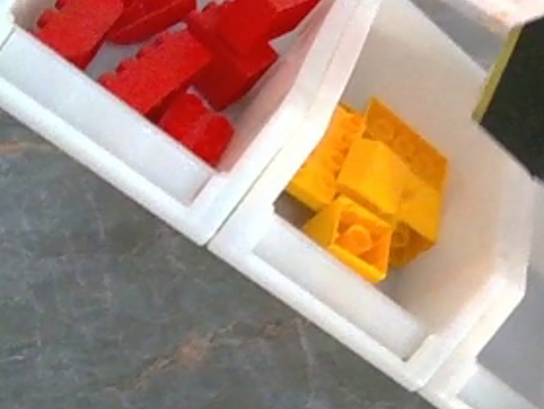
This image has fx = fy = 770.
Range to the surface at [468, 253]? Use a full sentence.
The distance between the camera and the surface at [468, 253] comes out to 37.5 cm.
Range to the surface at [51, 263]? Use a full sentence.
The distance between the camera and the surface at [51, 263] comes out to 31.5 cm.
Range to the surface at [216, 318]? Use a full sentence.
The distance between the camera and the surface at [216, 318] comes out to 34.5 cm.
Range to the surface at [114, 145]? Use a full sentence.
The distance between the camera and the surface at [114, 145] comes out to 31.6 cm.
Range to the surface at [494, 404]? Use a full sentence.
The distance between the camera and the surface at [494, 404] comes out to 35.7 cm.
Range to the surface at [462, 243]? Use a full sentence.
The distance between the camera and the surface at [462, 243] comes out to 38.8 cm.
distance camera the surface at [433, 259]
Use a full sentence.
Measured from the camera, the surface at [433, 259] is 40.5 cm away.
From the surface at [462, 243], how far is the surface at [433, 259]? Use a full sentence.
The segment joining the surface at [462, 243] and the surface at [433, 259] has a length of 2.3 cm.
